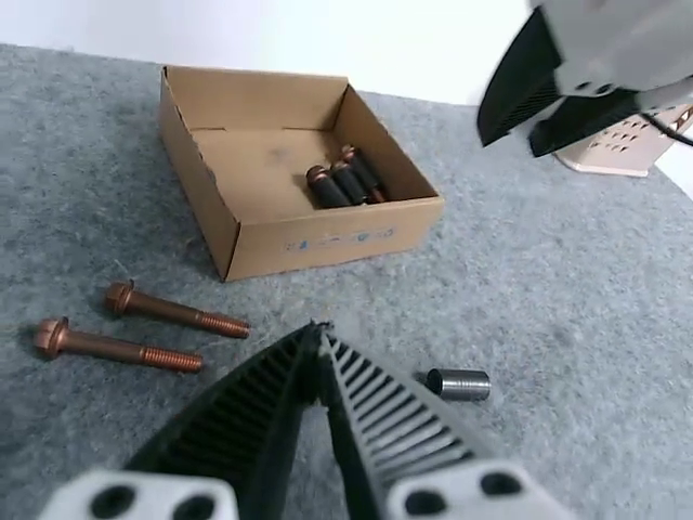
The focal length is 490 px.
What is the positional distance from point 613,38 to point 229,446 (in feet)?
0.506

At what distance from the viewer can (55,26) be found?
0.376 metres

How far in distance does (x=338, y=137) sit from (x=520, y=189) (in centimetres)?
19.3

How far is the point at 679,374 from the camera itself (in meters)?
0.372

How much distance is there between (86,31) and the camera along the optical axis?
38.7 cm

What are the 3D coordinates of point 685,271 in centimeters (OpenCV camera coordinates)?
(33.6, 1.2, 48.5)

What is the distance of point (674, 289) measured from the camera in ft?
1.490

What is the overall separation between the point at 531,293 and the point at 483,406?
125 millimetres

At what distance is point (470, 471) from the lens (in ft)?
0.253

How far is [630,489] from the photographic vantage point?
0.286 m

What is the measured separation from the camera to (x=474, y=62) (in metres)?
0.548

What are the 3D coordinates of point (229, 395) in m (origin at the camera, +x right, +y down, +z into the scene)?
(-0.025, 0.028, 0.102)

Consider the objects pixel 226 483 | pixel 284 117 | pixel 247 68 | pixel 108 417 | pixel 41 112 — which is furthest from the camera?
pixel 247 68

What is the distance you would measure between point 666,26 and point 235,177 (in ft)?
0.907

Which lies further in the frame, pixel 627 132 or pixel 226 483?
pixel 627 132

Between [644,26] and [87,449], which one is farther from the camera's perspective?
[87,449]

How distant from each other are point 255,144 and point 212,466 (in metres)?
0.335

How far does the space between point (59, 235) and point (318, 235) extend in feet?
0.480

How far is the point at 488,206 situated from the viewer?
0.446 meters

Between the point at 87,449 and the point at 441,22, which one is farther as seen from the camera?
the point at 441,22

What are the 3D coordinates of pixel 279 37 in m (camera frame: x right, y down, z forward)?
(-0.062, -0.203, 0.448)

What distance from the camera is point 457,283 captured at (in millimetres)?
360

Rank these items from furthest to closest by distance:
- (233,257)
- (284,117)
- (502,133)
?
(284,117) > (233,257) > (502,133)
